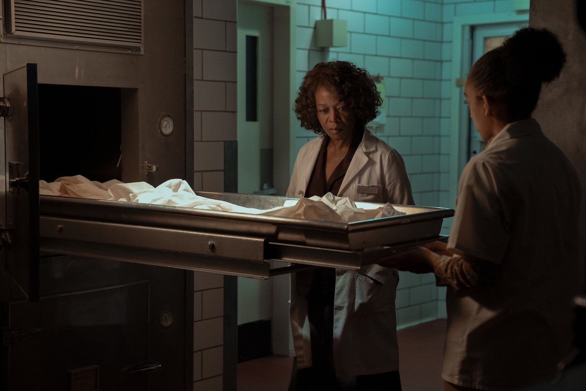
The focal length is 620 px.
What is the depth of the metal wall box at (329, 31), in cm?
440.6
